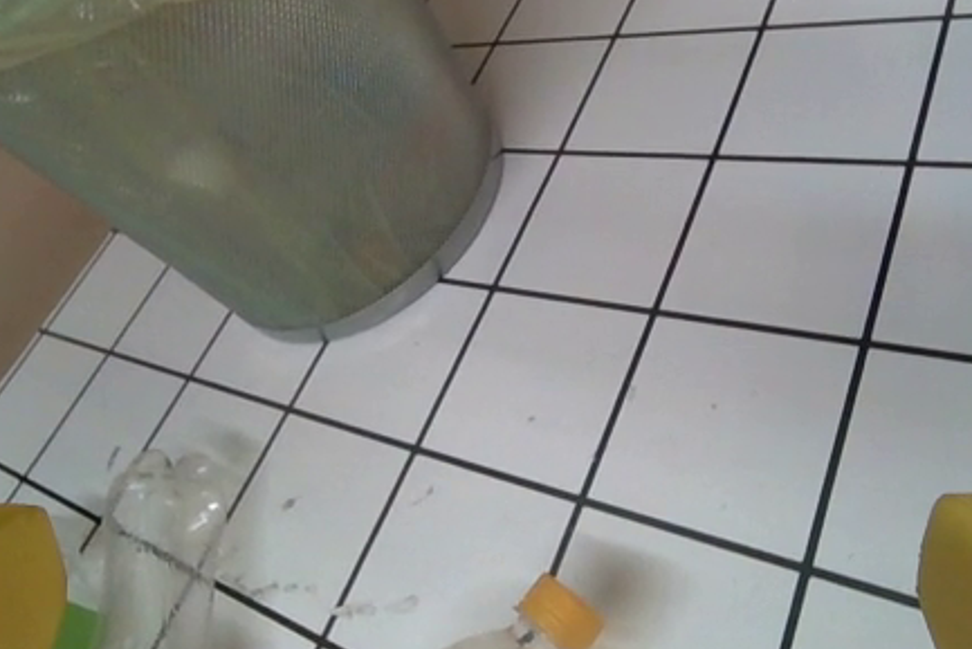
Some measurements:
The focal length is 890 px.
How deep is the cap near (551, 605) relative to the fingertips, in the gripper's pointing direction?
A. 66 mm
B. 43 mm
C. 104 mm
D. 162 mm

D. 162 mm

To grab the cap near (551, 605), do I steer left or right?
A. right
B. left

A. right

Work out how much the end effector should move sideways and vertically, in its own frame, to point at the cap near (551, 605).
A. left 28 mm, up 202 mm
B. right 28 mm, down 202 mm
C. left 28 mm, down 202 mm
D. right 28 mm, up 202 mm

B. right 28 mm, down 202 mm

